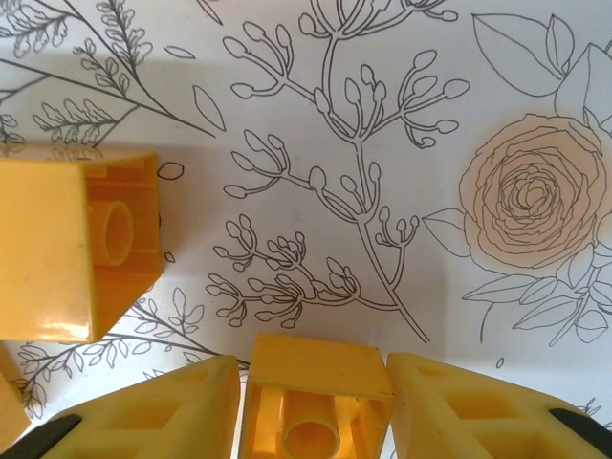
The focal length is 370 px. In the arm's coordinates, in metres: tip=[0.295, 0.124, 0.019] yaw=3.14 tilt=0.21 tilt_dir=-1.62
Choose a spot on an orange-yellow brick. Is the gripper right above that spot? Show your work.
Orange-yellow brick: at (311, 406)
Going straight down, the gripper lands at: (313, 371)
Offset right in the picture ≈ -0.001 m
Offset up in the picture ≈ -0.004 m
Picture right, in the arm's axes = (cos(yaw), sin(yaw)) = (cos(3.14), sin(3.14)) = (-1.000, 0.002)
Picture up, in the arm's axes = (-sin(yaw), cos(yaw)) = (-0.002, -1.000)
Move = offset right × picture right + offset up × picture up = -0.001 × (-1.000, 0.002) + (-0.004) × (-0.002, -1.000) = (0.001, 0.004) m
Goal = tip + move = (0.295, 0.124) + (0.001, 0.004) = (0.296, 0.128) m
Distance to move = √(0.001² + 0.004²) = 0.004 m
Lined up (within 0.02 m)? 0.004 < 0.02, so yes
